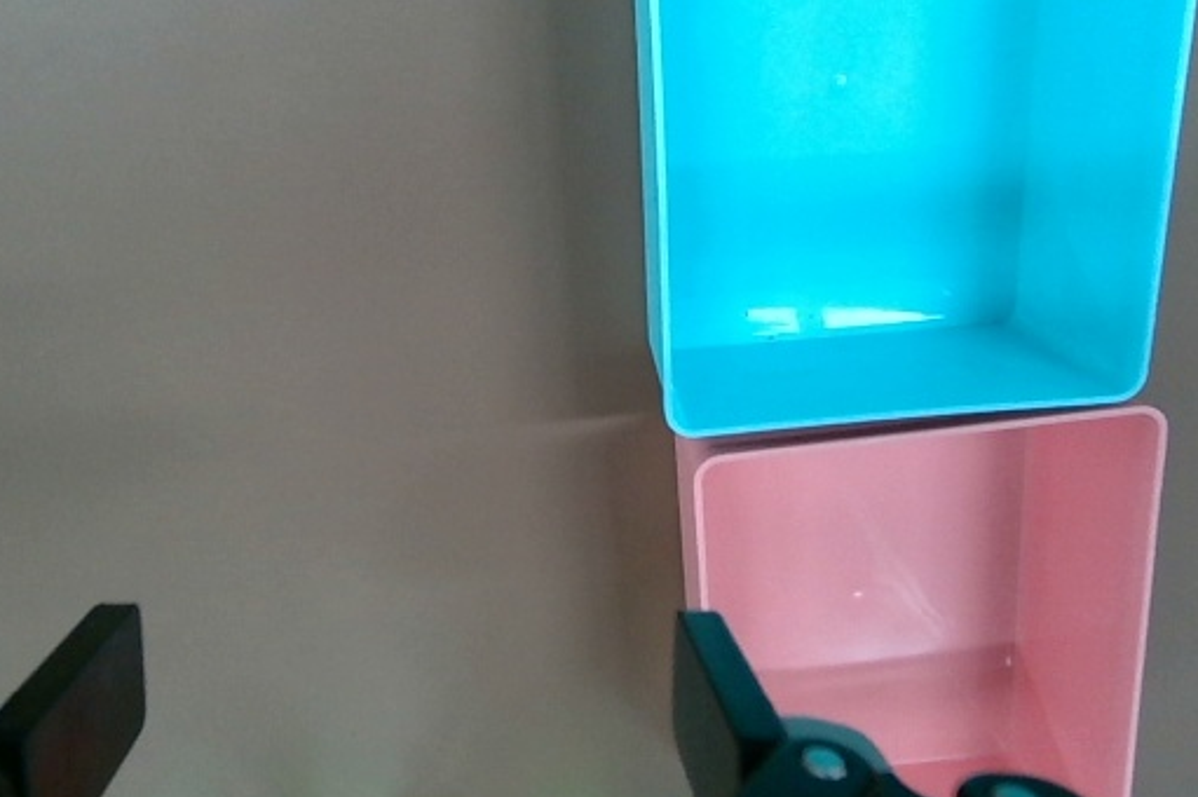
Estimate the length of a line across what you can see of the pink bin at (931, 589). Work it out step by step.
Actual size ~ 24.7 cm
Edges: (686, 577), (1144, 621)
Size in the image = sqrt((1144 - 686)**2 + (621 - 577)**2) = 460 px
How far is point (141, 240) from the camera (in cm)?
52.2
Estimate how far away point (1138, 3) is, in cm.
42.3
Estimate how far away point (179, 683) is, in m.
0.604
